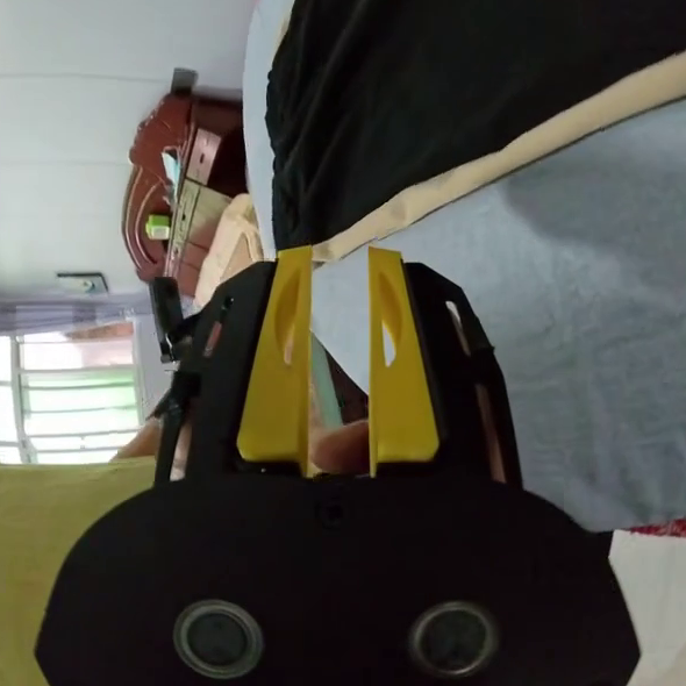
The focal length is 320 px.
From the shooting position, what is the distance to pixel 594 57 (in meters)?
0.067

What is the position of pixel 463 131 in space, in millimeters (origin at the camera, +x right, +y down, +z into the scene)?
(59, -98, 125)

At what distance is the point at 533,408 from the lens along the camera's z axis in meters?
0.141

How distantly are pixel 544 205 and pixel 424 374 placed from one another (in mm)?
99

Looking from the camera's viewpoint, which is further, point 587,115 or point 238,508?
point 587,115

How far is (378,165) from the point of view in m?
0.179

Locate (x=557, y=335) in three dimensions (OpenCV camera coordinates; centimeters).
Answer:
(9.3, 0.1, 12.3)

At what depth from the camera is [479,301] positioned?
15.4cm

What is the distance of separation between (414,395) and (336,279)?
0.192 meters

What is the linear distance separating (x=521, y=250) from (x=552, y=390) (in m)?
0.065

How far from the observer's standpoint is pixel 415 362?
80 mm

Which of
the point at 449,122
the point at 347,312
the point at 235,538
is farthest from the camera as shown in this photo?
the point at 347,312

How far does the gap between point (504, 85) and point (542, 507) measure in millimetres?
156

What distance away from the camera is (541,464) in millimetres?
141

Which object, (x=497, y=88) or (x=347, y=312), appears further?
(x=347, y=312)

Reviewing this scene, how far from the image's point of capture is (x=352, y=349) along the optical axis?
0.846ft

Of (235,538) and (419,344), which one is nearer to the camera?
(235,538)

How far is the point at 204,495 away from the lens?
53 millimetres

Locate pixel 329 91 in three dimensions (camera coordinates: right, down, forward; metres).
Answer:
(-0.011, -0.189, 0.194)

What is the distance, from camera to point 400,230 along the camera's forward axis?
0.184m

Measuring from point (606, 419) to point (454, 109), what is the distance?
162mm

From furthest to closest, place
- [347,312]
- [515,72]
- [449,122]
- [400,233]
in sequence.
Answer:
[347,312], [400,233], [449,122], [515,72]
